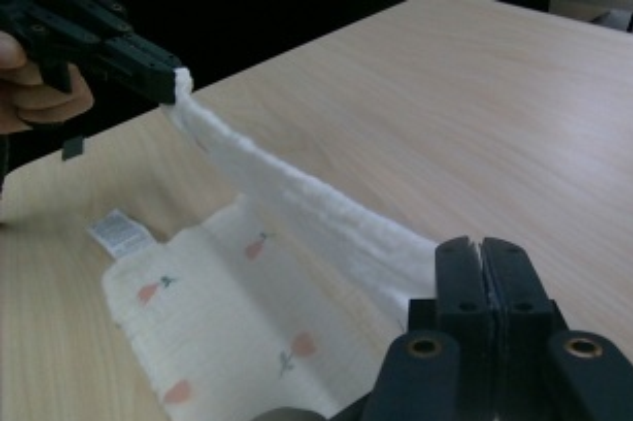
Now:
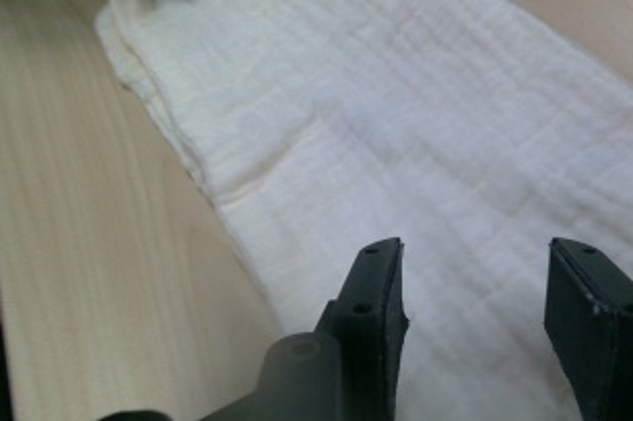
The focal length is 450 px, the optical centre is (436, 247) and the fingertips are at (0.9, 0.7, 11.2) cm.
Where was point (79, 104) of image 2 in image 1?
[80, 342]
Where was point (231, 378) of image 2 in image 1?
out of view
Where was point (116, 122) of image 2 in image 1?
[106, 356]
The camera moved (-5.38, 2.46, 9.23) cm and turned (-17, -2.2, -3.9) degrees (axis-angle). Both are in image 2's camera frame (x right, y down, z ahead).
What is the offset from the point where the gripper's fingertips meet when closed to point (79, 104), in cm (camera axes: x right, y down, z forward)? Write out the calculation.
Same point in image 1: (80, 342)
Lens distortion: small
Corrected for the turn = (80, 342) rotated by (17, 2.2, 3.9) degrees = (110, 183)
Shift in y = 183 − 104 = 79 px
Pixels from centre = 183 − 247 = -64 px
Depth = (focal length × move down − pixels from centre × move ahead) ÷ shift = (450 × 2.46 − (-64) × 9.23) ÷ 79 = (1107 − (-590.72)) ÷ 79 = 1697.72 ÷ 79 = 21.5 cm
Right of the camera ≈ -17.3 cm
Down from the camera ≈ -6.9 cm
Offset = (right, down, depth) − fingertips = (-17.3, -6.9, 21.5) − (0.9, 0.7, 11.2) = (-18.2, -7.6, 10.3) cm
Would the fingertips close on that exact spot? no
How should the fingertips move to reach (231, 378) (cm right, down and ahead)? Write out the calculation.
Same point in image 1: out of view, so can't triangulate
Depth by eye ≈ 13.2 cm
Right of the camera = (x − centre x) × depth ÷ focal length = (231 − 436) × 13.2 ÷ 450 = -6.0 cm
Down from the camera = (y − centre y) × depth ÷ focal length = (378 − 247) × 13.2 ÷ 450 = 3.8 cm
Offset = (right, down, depth) − fingertips = (-6.0, 3.8, 13.2) − (0.9, 0.7, 11.2) = (-6.9, 3.1, 2.0) cm
Would the fingertips close on that exact spot? no
